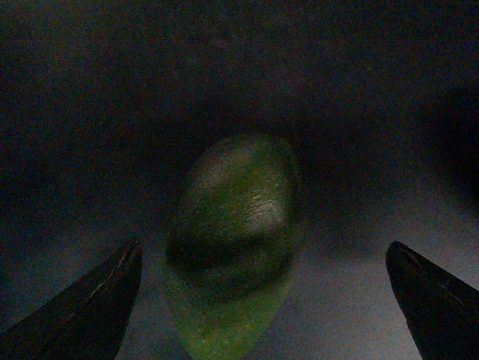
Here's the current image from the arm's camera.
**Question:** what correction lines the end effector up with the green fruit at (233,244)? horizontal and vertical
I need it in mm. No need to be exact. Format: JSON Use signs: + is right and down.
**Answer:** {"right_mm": -10, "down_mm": -7}

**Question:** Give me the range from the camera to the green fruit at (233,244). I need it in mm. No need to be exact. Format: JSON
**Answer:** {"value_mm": 93}

